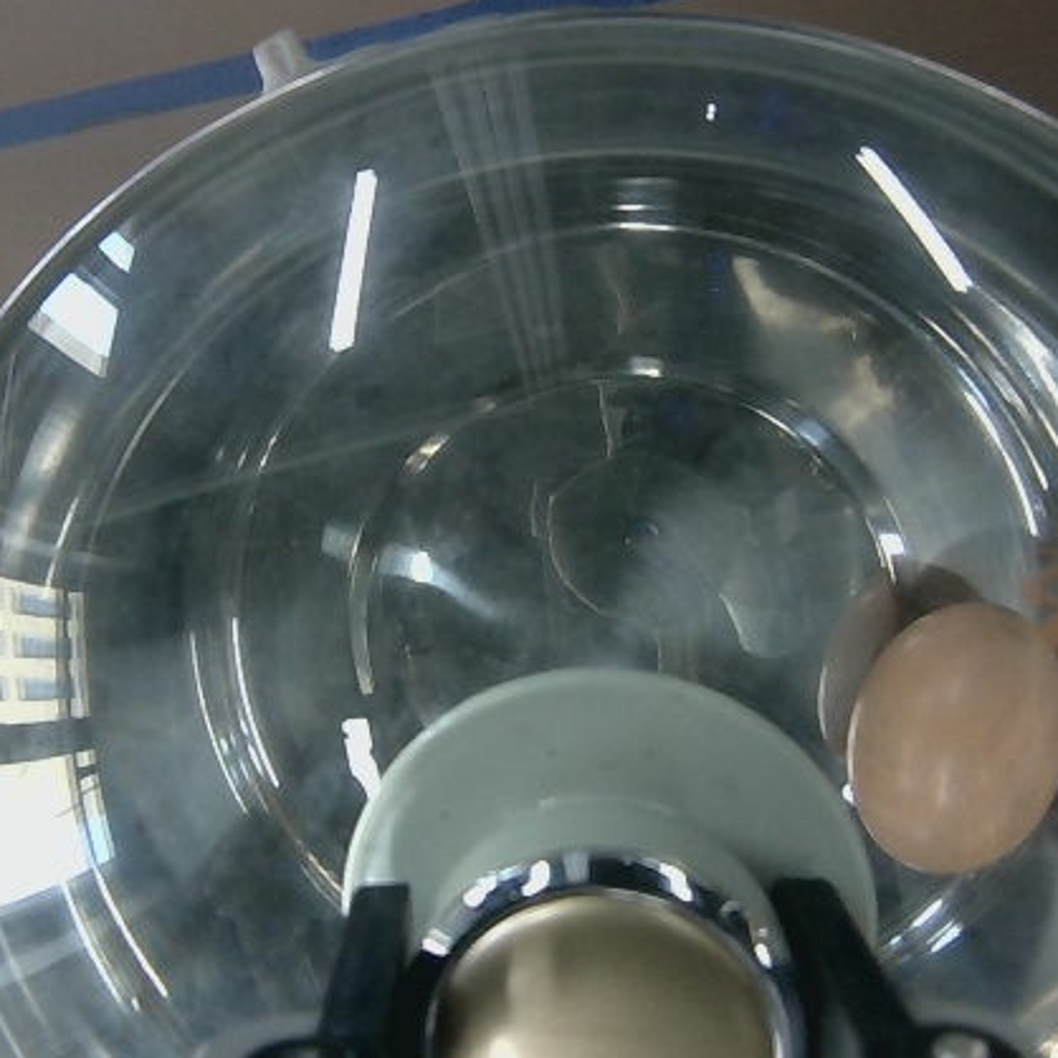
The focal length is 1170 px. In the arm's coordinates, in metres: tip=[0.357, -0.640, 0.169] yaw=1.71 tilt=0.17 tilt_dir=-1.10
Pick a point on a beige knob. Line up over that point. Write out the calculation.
Beige knob: at (593, 1008)
Spot straight below the gripper: (590, 948)
Gap right in the picture ≈ 0.003 m
Gap up in the picture ≈ 0.009 m (as if seen from straight overhead; perspective puts the point's pixel below the landing spot)
Picture right, in the arm's axes = (cos(yaw), sin(yaw)) = (cos(1.71), sin(1.71)) = (-0.139, 0.990)
Picture up, in the arm's axes = (-sin(yaw), cos(yaw)) = (-0.990, -0.139)
Move = gap right · picture right + gap up · picture up = 0.003 · (-0.139, 0.990) + 0.009 · (-0.990, -0.139) = (-0.009, 0.002) m
Goal = tip + move = (0.357, -0.640) + (-0.009, 0.002) = (0.348, -0.638) m
Length of the move = √((-0.009)² + 0.002²) = 0.009 m
Already lined up (within 0.02 m)? 0.009 < 0.02, so yes
